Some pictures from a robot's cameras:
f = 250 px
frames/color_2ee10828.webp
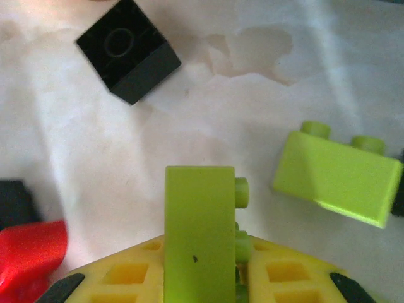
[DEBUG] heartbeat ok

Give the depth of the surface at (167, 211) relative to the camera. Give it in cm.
About 6.8 cm.

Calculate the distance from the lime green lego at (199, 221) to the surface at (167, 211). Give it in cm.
They're about 0.9 cm apart.

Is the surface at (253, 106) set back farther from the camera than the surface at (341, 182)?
yep

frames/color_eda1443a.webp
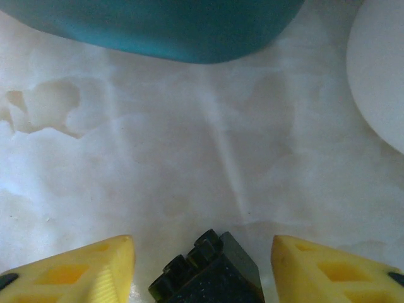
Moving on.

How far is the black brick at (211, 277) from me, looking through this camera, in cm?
Approximately 7.6 cm.

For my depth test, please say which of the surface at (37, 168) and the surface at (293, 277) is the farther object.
the surface at (37, 168)

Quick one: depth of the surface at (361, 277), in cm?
Approximately 6.5 cm.

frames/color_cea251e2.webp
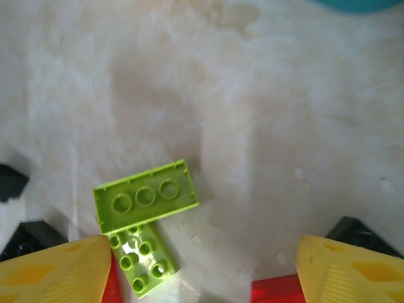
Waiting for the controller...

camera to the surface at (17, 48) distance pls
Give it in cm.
That's 23.3 cm.

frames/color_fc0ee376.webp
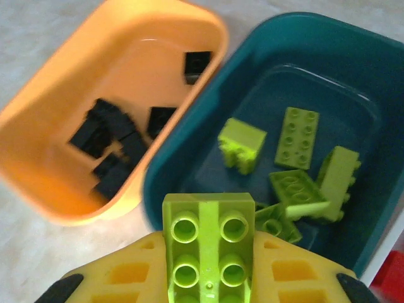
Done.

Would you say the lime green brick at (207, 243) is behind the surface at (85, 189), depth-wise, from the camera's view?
nope

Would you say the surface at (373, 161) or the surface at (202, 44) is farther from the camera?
The surface at (202, 44) is the more distant one.

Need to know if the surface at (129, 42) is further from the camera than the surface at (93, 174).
yep

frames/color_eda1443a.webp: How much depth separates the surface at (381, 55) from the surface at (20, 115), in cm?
Around 2.5 cm deeper.

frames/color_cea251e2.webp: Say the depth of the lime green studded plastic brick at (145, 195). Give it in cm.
It's 16.3 cm away.

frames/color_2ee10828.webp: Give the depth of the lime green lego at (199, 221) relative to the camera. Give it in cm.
6.7 cm or so.

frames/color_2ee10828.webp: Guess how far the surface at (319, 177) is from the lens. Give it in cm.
7.3 cm or so.

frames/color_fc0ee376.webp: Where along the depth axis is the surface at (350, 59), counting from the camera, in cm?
About 23.9 cm.

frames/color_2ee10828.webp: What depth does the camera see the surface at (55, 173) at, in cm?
13.0 cm from the camera.

